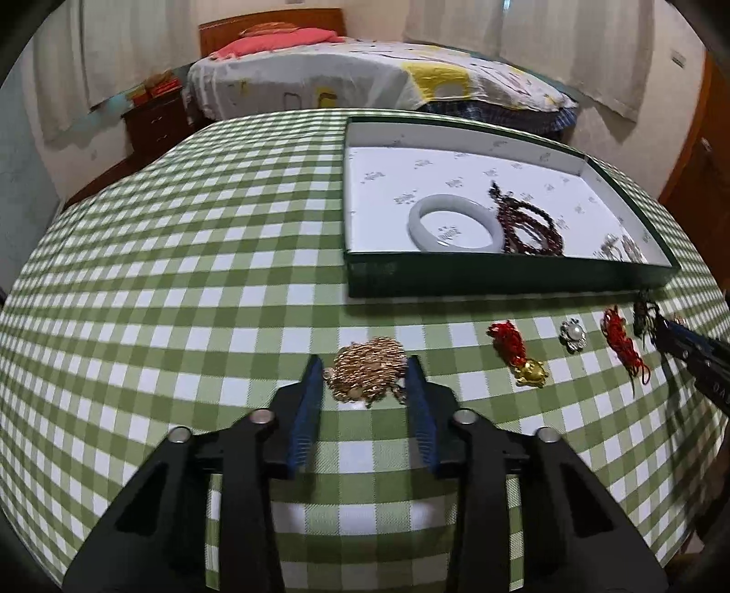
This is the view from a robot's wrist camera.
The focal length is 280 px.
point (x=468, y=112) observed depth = 539 mm
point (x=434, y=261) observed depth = 129 mm
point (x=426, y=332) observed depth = 142 mm
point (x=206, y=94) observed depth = 1161 mm
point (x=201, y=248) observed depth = 177 mm
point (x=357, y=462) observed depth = 102 mm
